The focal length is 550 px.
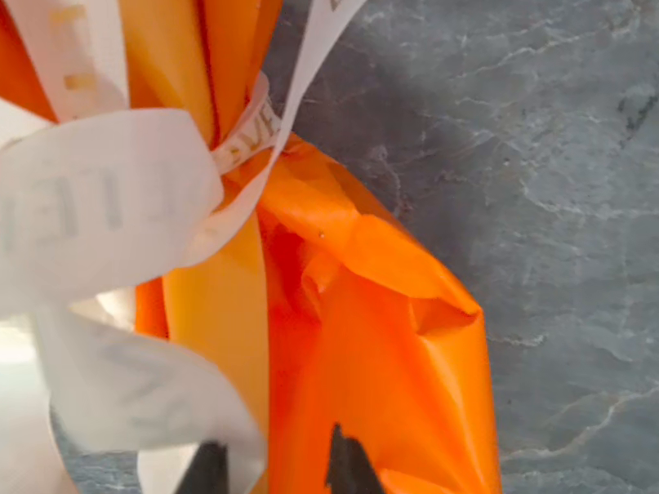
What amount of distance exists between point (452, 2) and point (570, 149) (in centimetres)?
6.3

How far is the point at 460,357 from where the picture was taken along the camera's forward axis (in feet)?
0.531

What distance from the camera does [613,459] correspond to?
0.883 ft

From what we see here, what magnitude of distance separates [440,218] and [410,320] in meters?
0.048

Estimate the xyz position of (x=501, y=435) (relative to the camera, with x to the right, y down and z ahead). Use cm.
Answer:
(7.2, 7.2, 25.6)

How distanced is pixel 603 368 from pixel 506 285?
0.194 feet

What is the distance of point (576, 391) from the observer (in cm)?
24.6

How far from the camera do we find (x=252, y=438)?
3.75 inches

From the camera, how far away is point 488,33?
0.538 ft

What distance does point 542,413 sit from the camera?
251mm

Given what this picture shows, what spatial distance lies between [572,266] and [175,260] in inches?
6.36

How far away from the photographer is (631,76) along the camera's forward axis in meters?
0.175

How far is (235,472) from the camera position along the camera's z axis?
0.094m

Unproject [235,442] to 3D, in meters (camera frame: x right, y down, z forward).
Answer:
(-0.016, 0.029, 0.094)

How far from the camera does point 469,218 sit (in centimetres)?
19.8

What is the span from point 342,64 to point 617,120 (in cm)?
9.1

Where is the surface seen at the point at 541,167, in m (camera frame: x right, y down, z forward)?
(0.070, -0.026, 0.190)

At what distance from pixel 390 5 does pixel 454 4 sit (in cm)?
1.9
